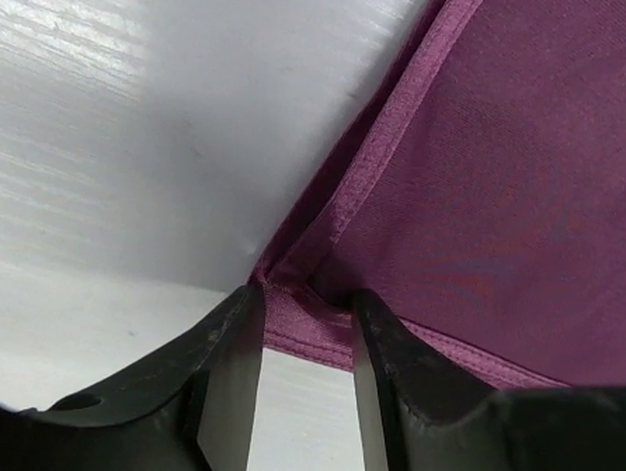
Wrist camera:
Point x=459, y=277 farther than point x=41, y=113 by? Approx. 4.3 cm
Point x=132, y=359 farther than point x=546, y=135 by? Approx. 2.4 cm
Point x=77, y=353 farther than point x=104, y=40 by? Approx. 4.8 cm
